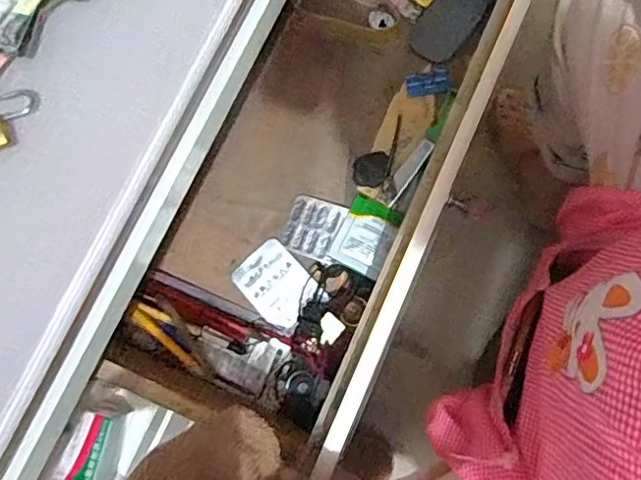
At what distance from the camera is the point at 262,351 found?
51.1 centimetres

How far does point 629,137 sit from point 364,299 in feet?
0.872

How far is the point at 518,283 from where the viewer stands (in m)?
0.775

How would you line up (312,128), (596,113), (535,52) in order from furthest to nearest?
1. (535,52)
2. (312,128)
3. (596,113)

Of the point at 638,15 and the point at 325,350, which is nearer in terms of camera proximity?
the point at 638,15

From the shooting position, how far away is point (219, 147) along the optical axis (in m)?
0.554

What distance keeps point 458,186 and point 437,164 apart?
0.359 metres

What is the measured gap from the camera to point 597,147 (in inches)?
17.23

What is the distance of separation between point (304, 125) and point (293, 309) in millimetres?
175

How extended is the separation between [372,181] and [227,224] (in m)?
0.141

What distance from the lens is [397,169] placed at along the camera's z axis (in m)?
0.514

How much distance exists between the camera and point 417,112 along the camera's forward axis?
0.524 m

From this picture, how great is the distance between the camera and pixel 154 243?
1.803 ft

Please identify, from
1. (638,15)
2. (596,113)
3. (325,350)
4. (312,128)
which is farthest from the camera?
(312,128)

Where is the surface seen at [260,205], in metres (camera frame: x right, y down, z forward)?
(-0.053, -0.035, 0.545)

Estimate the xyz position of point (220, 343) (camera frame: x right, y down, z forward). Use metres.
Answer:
(-0.082, 0.087, 0.516)

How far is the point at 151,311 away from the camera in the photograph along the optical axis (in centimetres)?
53.4

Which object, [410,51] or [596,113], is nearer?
[596,113]

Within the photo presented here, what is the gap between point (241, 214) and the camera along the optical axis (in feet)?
1.795

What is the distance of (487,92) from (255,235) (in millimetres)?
249

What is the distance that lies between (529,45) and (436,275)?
367 mm

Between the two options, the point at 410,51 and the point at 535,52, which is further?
the point at 535,52

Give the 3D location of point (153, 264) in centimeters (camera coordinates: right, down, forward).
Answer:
(-14.7, 1.9, 54.7)
